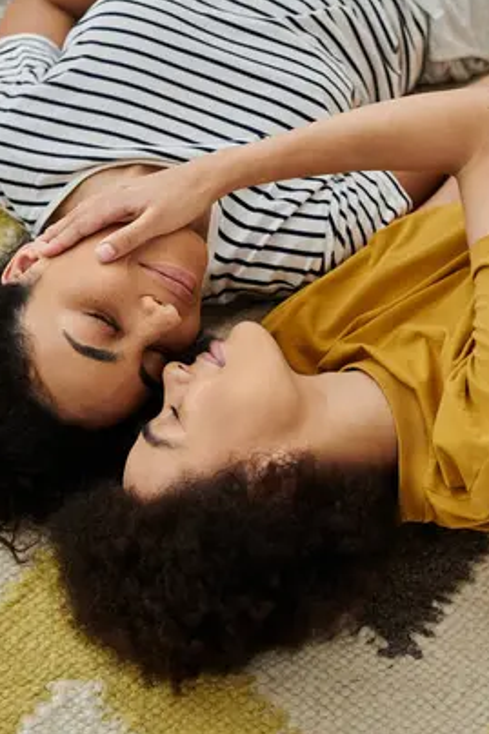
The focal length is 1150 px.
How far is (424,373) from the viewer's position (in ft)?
3.12

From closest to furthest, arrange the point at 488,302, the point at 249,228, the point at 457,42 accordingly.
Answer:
the point at 488,302, the point at 249,228, the point at 457,42

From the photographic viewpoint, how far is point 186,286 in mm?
1019

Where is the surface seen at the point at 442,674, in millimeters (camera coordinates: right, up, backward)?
(161, -250, -943)

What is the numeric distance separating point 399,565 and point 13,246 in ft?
1.72

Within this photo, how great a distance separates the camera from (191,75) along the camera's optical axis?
115 centimetres

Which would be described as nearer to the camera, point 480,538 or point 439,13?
point 480,538

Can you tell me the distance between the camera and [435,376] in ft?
3.14

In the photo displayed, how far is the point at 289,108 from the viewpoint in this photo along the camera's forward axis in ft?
3.77

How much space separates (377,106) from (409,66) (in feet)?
0.95

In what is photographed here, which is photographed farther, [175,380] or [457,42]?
[457,42]

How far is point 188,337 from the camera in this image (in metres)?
1.03

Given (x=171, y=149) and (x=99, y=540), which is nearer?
(x=99, y=540)

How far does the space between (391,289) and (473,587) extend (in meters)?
0.27

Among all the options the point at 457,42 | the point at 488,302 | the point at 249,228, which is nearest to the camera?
the point at 488,302

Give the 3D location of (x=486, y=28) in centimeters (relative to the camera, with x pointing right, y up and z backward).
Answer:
(27, 38, -130)

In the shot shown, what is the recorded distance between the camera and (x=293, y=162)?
1017mm

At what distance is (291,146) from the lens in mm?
1014

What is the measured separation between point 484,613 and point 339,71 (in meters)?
0.57

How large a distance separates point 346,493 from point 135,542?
0.56 feet

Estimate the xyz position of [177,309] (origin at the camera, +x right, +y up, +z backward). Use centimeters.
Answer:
(-6, 5, -101)

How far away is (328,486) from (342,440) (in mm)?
46

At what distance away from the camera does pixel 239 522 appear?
0.87 m
